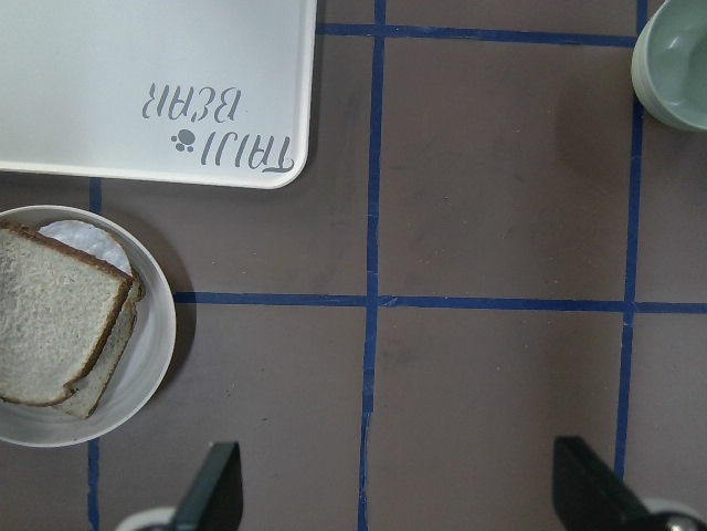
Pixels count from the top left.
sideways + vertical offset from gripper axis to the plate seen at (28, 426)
Left: 11.9 inches and down: 4.6 inches.

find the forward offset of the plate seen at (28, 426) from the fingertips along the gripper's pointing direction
Approximately 11.0 inches.

